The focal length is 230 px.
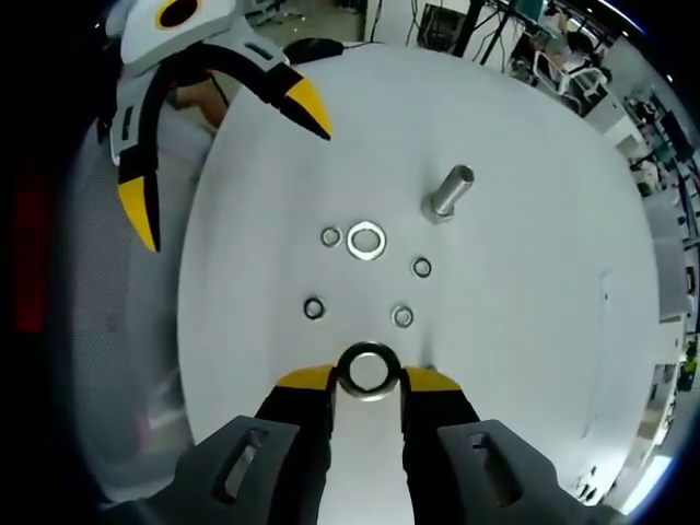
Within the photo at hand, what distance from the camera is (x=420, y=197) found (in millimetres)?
212

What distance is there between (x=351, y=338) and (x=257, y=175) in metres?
0.184

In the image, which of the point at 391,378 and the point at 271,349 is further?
the point at 271,349

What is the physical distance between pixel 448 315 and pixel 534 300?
11.2 cm

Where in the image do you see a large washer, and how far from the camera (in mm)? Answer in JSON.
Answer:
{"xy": [368, 349], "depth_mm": 125}

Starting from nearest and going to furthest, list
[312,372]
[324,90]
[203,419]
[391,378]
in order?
[312,372], [391,378], [203,419], [324,90]

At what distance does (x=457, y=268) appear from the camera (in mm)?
200

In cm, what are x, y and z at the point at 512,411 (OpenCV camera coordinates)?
(16.8, 15.8, 17.3)

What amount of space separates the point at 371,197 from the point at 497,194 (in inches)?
5.73

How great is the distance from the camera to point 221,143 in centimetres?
22.0

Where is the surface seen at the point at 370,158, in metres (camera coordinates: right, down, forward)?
(0.013, -0.111, 0.219)

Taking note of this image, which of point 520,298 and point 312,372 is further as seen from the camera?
point 520,298

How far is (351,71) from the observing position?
252 mm

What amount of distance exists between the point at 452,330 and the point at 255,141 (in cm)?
28.5

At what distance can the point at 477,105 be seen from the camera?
0.251m

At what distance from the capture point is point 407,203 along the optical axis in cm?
21.0

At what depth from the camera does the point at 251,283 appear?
0.623 feet

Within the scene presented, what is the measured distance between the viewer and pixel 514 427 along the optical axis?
0.553 feet
